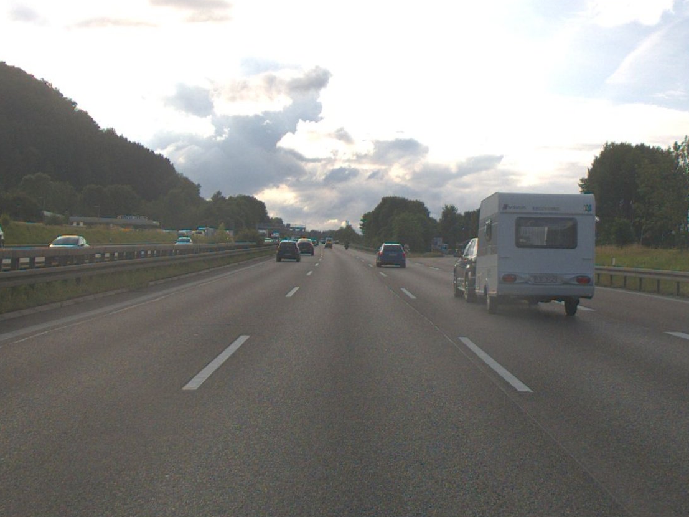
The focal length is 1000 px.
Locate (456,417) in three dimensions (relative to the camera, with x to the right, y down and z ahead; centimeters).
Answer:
(99, 134, 893)

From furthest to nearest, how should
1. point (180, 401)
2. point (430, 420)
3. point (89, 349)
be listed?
1. point (89, 349)
2. point (180, 401)
3. point (430, 420)

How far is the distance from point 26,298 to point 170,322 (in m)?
4.61

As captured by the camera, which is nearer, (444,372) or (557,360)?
(444,372)

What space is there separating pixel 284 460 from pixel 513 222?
12.9m

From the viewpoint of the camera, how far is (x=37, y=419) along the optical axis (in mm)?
8725

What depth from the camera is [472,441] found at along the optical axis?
25.9ft

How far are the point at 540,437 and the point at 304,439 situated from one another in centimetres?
188

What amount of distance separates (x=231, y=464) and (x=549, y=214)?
529 inches

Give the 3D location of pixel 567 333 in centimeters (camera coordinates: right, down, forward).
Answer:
(385, 124, 1725)

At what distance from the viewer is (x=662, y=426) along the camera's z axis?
8432 mm

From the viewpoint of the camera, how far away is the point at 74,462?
703 centimetres

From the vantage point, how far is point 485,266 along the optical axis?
22.8 meters

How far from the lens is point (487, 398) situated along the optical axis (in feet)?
32.7

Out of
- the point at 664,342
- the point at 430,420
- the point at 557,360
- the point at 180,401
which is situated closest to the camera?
the point at 430,420

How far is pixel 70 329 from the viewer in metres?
17.3

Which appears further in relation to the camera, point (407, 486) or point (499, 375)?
point (499, 375)

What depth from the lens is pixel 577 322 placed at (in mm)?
19639

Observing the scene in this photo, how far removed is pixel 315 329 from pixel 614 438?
10.0 meters

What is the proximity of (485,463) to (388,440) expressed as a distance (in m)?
1.02

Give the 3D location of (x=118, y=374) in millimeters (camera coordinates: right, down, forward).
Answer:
(-2567, 1259, 11549)

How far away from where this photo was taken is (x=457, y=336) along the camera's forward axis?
54.3ft

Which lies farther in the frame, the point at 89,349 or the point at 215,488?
the point at 89,349
